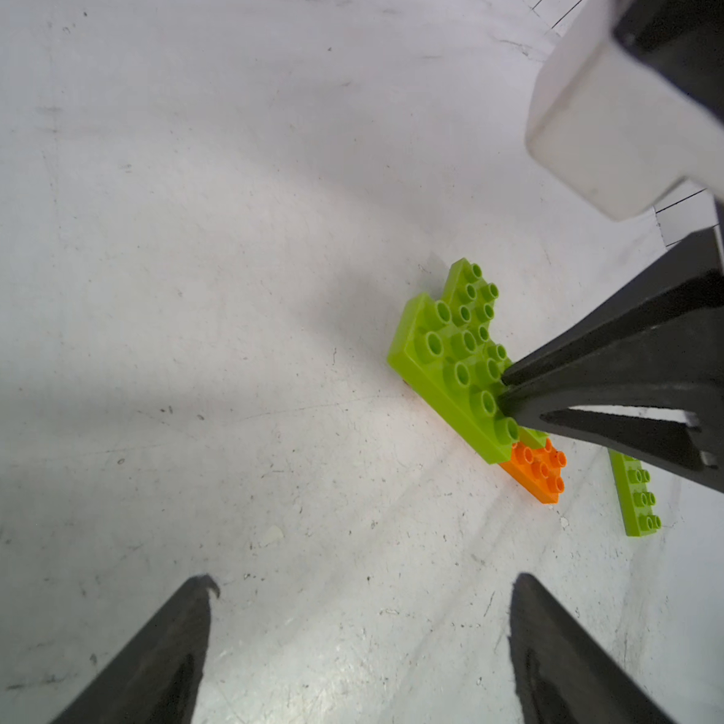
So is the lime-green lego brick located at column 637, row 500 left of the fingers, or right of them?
right

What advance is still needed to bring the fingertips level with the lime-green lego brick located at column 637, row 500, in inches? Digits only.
6.6

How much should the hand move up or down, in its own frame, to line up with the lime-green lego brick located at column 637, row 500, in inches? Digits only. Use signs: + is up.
-5.6

